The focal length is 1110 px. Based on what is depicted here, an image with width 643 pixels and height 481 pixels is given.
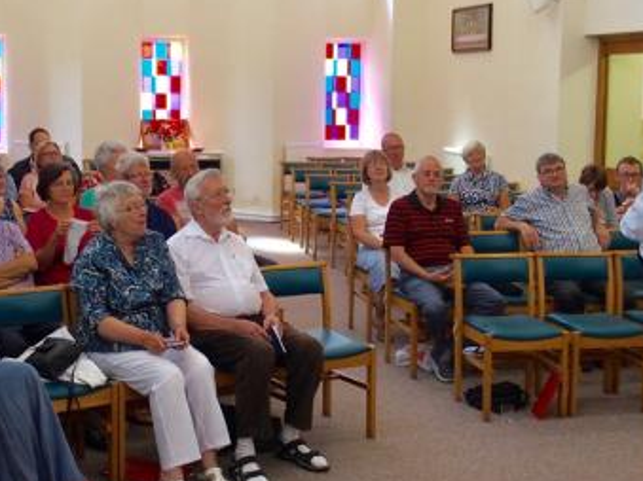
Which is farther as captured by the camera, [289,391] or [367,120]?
[367,120]

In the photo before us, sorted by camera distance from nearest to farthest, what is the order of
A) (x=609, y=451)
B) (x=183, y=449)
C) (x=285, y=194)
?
(x=183, y=449) → (x=609, y=451) → (x=285, y=194)

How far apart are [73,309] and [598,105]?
611 centimetres

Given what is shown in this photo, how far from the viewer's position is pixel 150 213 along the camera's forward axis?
559 centimetres

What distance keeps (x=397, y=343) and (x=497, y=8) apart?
507 centimetres

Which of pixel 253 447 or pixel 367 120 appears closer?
pixel 253 447

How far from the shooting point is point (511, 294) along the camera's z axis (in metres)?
6.14

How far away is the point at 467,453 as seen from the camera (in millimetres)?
4750

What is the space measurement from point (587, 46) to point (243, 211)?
5.15 m

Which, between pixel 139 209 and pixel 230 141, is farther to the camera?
pixel 230 141

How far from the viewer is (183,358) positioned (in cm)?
423

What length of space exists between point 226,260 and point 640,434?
2.01 m

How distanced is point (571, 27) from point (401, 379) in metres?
4.51

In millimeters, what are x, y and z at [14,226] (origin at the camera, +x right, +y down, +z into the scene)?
(-1351, -62, 4781)

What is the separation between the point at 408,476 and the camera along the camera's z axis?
445 cm

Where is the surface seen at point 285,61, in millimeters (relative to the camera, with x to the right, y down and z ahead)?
(-429, -2122, 13053)

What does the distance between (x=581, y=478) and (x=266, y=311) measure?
1405mm

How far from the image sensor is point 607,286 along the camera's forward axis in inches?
227

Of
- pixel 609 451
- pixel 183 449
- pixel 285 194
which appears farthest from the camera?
pixel 285 194

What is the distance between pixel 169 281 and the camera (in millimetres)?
4342

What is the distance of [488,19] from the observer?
35.4 feet

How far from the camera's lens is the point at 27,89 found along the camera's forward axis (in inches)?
499

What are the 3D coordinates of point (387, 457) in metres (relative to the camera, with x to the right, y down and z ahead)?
(0.27, 0.90, 4.67)
